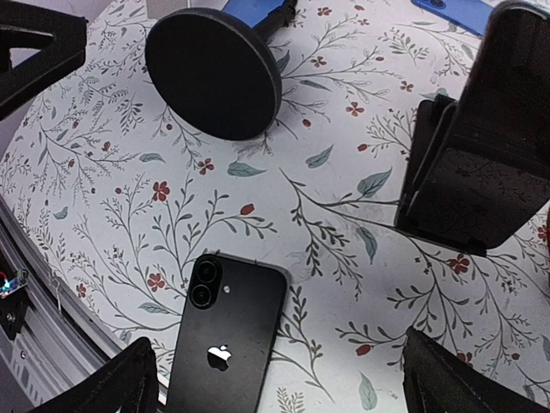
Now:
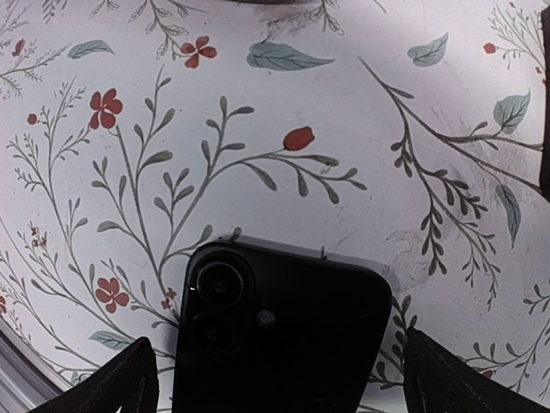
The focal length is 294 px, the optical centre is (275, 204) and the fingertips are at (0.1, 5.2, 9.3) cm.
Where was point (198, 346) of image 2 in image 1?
[193, 301]
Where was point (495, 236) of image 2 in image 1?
[356, 256]
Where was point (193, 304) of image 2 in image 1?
[194, 281]
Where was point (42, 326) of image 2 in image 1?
[109, 303]
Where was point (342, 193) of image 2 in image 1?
[265, 234]
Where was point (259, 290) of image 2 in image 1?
[224, 275]
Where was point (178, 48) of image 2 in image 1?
[196, 164]
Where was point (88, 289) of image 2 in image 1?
[143, 279]
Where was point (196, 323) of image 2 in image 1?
[194, 290]
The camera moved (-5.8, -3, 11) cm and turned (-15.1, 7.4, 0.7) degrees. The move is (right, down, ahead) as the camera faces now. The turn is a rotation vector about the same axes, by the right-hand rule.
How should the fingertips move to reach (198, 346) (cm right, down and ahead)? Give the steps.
Match in image 1: (193, 301)
Lens distortion: significant, but it mostly cancels in the depth
With the camera's turn undone = (193, 301) rotated by (15.1, -7.4, -0.7) degrees = (156, 224)
Disparity in y = 224 - 346 = -122 px
Pixels from centre = 224 - 204 = 20 px
Depth = (focal length * move down - pixels from centre * move ahead) / disparity = (294 * (-3) - 20 * 11) / (-122) = (-882 - 220) / (-122) = -1102 / (-122) = 9.0 cm
Right of the camera ≈ -2.7 cm
Down from the camera ≈ 4.8 cm
From the fingertips = (right, down, depth) - fingertips = (-2.7, 4.8, 9.0) - (0.1, 5.2, 9.3) = (-2.8, -0.4, -0.3) cm
If I closed now, would that point be between the fingertips? maybe
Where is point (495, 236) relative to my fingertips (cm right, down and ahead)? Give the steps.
Match in image 1: (356, 256)
Lens distortion: too large to triangulate
Estimated depth ≈ 9.4 cm
Right of the camera ≈ 8.8 cm
Down from the camera ≈ 1.2 cm
From the fingertips = (right, down, depth) - fingertips = (8.8, 1.2, 9.4) - (0.1, 5.2, 9.3) = (8.7, -4.0, 0.1) cm
If I closed now, would that point be between the fingertips? no
